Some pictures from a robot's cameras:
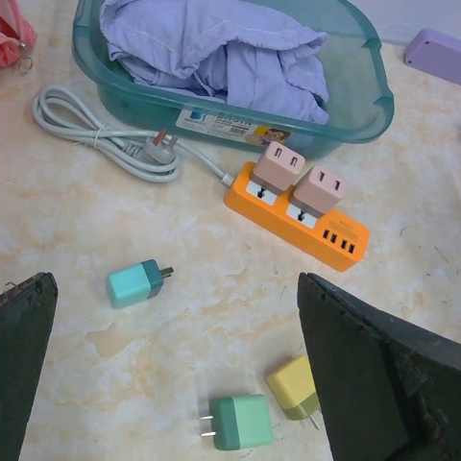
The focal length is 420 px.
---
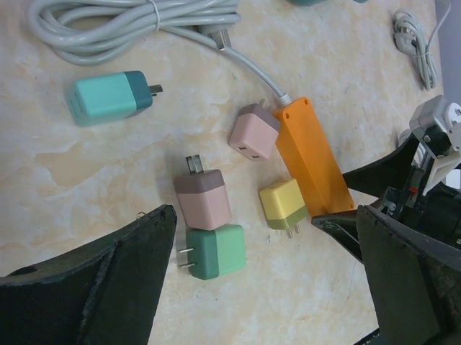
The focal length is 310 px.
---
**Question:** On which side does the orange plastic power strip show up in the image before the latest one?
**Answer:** Right

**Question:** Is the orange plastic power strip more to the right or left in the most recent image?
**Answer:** Right

